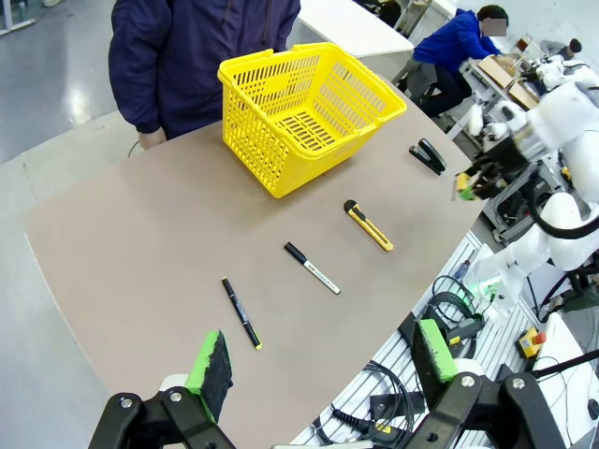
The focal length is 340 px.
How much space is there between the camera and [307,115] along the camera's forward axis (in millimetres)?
834

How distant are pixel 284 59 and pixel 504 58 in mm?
2762

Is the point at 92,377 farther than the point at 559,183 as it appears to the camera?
No

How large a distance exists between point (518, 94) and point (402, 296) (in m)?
2.118

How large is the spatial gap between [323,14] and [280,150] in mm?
1135

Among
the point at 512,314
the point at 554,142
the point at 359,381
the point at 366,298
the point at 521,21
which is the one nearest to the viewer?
the point at 554,142

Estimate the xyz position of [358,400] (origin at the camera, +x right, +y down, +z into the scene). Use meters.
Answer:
(0.128, 0.370, 0.720)

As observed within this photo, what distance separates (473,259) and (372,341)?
0.651m

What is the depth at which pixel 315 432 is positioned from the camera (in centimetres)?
64.2

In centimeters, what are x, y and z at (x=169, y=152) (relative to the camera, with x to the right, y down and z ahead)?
(-27.4, -18.3, 63.9)

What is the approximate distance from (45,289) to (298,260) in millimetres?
1216

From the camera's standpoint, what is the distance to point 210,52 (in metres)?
0.665

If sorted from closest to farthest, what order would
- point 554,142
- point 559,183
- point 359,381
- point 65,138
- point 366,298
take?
1. point 554,142
2. point 366,298
3. point 359,381
4. point 65,138
5. point 559,183

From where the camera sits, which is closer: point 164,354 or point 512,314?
point 164,354

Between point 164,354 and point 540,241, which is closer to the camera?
point 164,354

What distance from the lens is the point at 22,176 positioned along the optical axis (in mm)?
1296

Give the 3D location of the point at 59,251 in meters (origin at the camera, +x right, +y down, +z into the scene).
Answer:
(-0.416, 0.016, 0.472)

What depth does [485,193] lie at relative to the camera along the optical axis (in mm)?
589

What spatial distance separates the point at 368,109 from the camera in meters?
0.751

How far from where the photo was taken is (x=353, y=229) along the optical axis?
0.726m

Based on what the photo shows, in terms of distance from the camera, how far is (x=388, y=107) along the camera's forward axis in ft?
2.335

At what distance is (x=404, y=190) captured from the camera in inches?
33.49

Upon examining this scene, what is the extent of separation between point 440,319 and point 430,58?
229.9 cm
